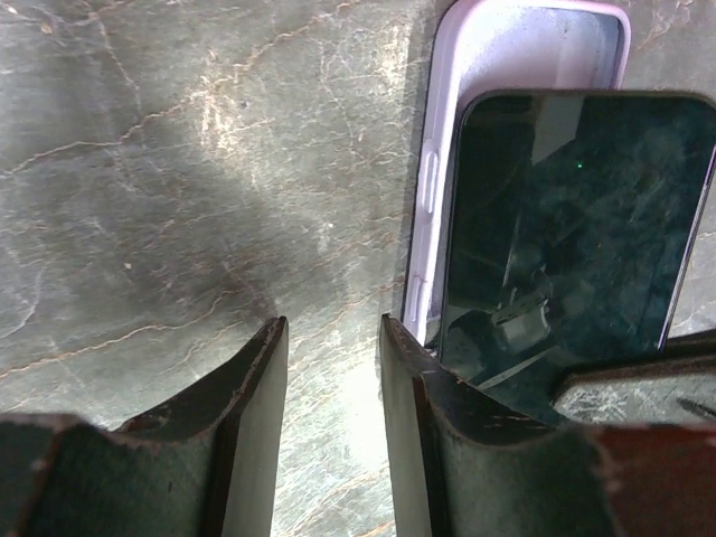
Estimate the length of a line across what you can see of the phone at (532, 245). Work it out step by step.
Actual size ≈ 7.1 cm
Endpoints: (447, 234), (684, 267)
Size in the image = √((684 − 447)² + (267 − 234)²) = 239 px
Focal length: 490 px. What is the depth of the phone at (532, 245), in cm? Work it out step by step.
Depth = focal length × actual size ÷ size in the image = 490 × 7.1 ÷ 239 = 14.6 cm
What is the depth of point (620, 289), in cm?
15.2
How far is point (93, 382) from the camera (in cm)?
13.1
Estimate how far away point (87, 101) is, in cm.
10.3
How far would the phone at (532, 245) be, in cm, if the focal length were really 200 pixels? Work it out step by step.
Depth = focal length × actual size ÷ size in the image = 200 × 7.1 ÷ 239 = 5.9 cm
